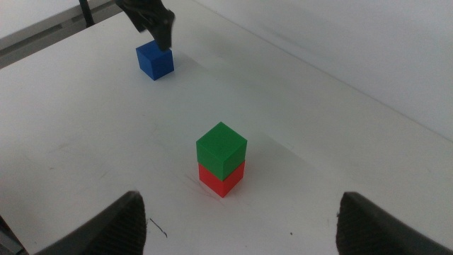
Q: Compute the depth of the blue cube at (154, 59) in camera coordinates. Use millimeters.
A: 612 mm
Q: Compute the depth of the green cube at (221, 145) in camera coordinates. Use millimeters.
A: 433 mm
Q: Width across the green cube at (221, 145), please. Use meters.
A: 0.069 m
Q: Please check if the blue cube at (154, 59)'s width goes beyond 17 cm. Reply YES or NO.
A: NO
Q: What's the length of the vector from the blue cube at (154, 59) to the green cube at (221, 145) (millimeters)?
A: 270 mm
